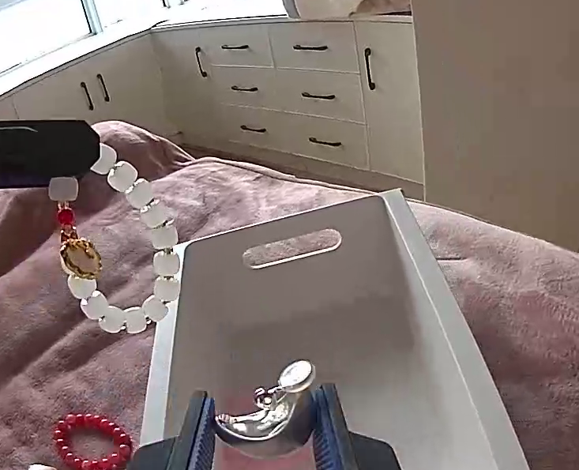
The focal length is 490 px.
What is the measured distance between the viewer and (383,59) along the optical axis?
1.333m

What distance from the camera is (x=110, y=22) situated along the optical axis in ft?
7.989

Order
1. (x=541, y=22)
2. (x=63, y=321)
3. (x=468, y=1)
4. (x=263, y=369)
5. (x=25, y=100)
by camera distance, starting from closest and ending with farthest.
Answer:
(x=263, y=369)
(x=63, y=321)
(x=541, y=22)
(x=468, y=1)
(x=25, y=100)

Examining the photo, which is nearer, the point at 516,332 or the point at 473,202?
the point at 516,332

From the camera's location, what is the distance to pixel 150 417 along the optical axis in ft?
0.795

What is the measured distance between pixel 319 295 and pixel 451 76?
2.192ft

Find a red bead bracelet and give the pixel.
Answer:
(93, 445)

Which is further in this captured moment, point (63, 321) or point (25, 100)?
point (25, 100)

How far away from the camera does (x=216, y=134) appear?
206.2 cm

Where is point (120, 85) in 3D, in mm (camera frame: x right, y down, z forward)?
(-721, -659, 1950)

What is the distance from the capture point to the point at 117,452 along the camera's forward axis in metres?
0.338

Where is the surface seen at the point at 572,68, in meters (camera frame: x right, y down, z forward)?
(0.490, -0.298, 0.706)

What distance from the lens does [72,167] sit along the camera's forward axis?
0.136 metres

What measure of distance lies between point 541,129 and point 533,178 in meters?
0.108

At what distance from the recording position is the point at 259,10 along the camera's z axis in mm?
1641

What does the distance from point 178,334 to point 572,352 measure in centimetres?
28.7

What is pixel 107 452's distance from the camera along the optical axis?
0.342 meters

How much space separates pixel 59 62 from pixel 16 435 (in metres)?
1.824

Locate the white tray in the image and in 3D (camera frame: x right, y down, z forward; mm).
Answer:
(430, 289), at (81, 30, 270)

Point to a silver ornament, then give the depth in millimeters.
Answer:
(270, 417), 120 millimeters
